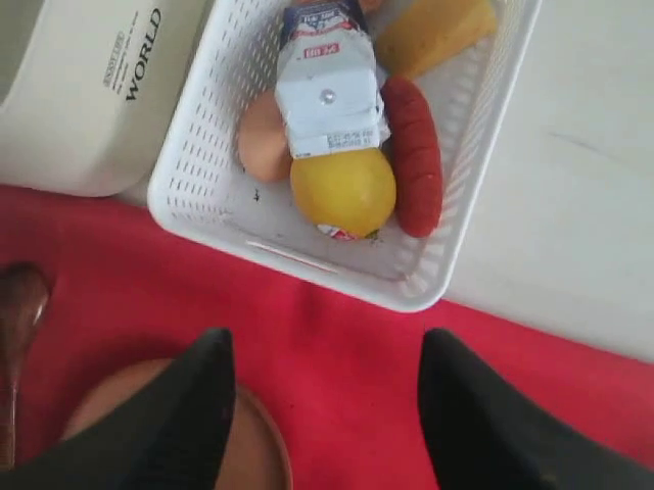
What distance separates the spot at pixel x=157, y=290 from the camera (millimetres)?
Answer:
320 millimetres.
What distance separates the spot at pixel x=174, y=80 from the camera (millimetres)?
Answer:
319 millimetres.
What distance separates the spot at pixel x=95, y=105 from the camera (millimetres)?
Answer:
247 millimetres.
